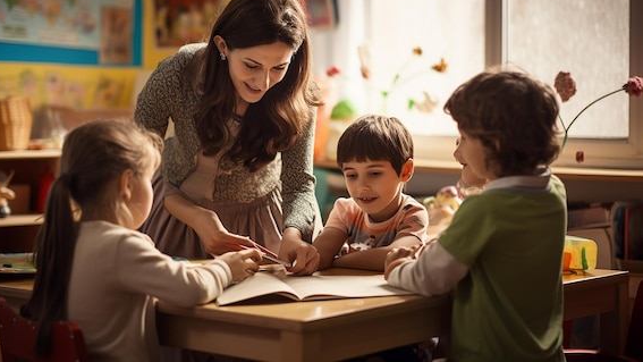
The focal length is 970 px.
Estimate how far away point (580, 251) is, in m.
2.199
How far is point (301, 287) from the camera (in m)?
1.874
